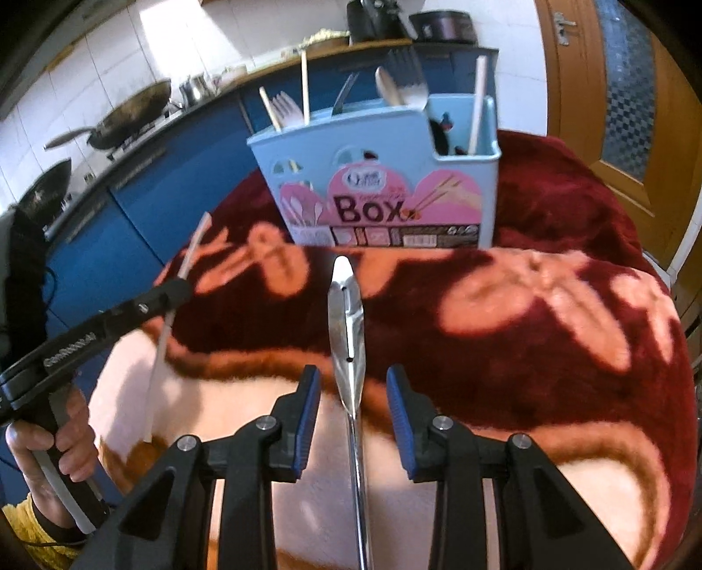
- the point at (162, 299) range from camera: 139 mm
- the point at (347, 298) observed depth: 176 mm
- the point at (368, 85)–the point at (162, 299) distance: 834 mm
